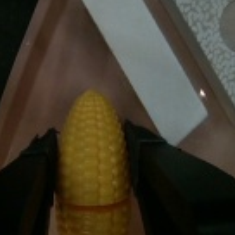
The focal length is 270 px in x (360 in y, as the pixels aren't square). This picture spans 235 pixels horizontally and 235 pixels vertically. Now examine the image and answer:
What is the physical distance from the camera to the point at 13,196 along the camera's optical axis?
8.1 centimetres

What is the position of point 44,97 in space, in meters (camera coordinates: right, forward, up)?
(-0.045, 0.164, 0.009)

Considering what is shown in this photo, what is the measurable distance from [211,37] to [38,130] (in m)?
0.104

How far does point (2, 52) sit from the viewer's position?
163 mm

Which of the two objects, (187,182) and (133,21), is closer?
(187,182)

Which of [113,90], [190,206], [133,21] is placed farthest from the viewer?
[113,90]

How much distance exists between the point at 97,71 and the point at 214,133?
0.073 m

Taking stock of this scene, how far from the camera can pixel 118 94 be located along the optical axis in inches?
6.40

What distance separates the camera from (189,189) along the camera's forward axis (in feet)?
0.283

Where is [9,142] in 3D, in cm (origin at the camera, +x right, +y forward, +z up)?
(-6.8, 16.3, -1.2)

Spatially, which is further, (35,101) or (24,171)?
(35,101)

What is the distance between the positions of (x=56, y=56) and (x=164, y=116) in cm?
7.1

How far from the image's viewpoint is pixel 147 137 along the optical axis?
12.5 centimetres

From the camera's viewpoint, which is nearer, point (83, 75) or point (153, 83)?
point (153, 83)

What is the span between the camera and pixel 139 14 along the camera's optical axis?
0.434 ft

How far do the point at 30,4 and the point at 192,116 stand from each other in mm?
106

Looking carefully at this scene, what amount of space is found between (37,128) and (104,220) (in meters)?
0.069

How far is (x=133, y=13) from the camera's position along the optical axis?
5.20 inches

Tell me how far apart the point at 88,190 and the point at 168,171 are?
39 mm

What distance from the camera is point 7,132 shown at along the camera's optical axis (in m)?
0.157

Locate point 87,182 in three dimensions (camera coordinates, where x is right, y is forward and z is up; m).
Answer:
(-0.013, 0.120, -0.021)

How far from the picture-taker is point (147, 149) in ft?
0.376

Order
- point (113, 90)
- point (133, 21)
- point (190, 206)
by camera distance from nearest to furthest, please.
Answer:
point (190, 206), point (133, 21), point (113, 90)
